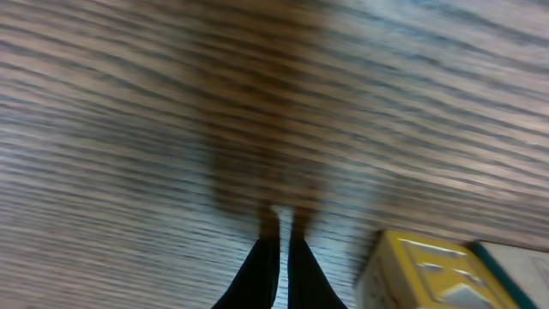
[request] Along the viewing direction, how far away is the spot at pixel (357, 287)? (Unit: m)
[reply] About 0.100 metres.
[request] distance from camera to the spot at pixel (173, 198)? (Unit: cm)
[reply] Depth: 9.0 centimetres.
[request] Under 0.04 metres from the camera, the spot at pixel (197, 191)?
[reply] No
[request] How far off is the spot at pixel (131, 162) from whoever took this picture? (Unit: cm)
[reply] Maybe 8.6 centimetres.
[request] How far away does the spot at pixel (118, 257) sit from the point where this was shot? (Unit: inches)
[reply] It's 4.0 inches away.
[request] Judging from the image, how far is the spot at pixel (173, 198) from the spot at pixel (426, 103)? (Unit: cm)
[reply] 8.0 centimetres or so.
